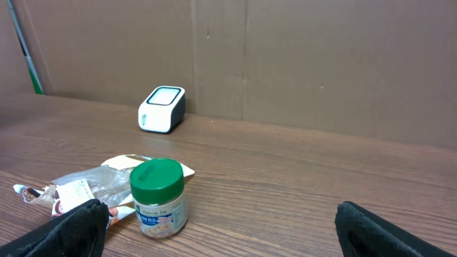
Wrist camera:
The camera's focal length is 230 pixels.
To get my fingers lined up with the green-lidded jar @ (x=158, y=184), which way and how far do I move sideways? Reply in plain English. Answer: Should be 8.1 cm left.
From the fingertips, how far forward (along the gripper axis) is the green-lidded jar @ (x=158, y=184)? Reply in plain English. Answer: Approximately 14.8 cm.
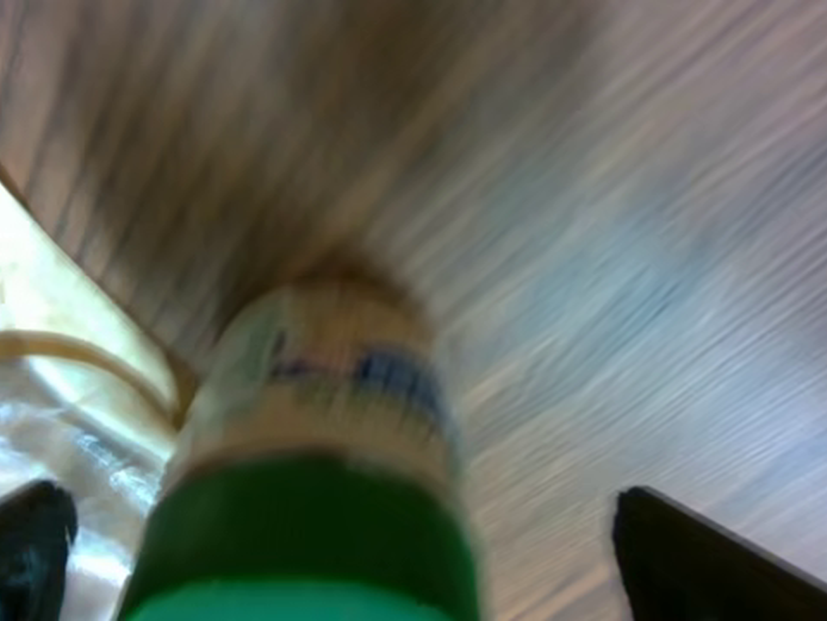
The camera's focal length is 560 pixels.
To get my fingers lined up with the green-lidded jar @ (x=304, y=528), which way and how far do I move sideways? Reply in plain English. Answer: Should be 0.7 cm left.
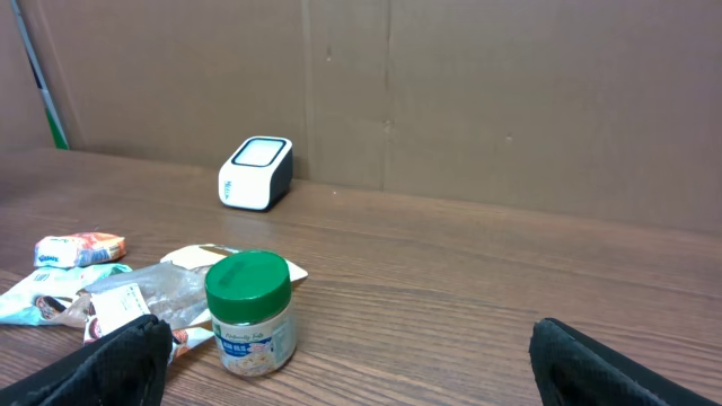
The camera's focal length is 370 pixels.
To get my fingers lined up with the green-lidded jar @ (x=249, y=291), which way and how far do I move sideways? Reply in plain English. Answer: Should be 8.2 cm left.
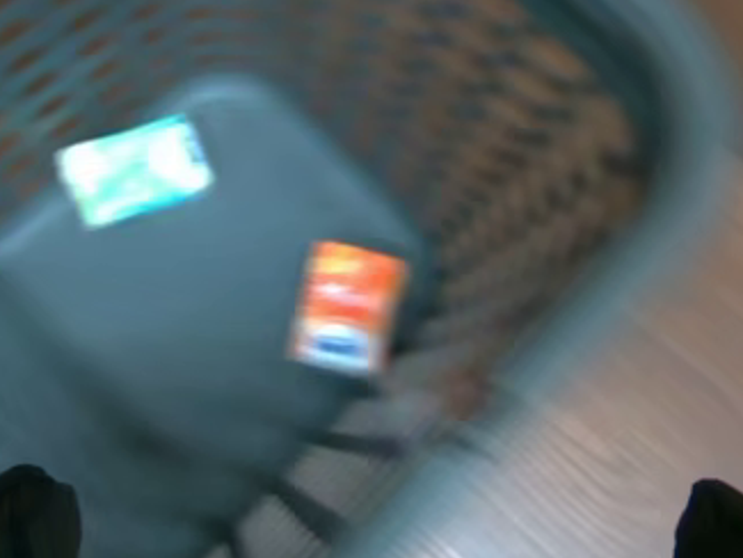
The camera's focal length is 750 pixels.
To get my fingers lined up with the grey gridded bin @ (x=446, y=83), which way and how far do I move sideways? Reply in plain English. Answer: Should be 3.7 cm right.
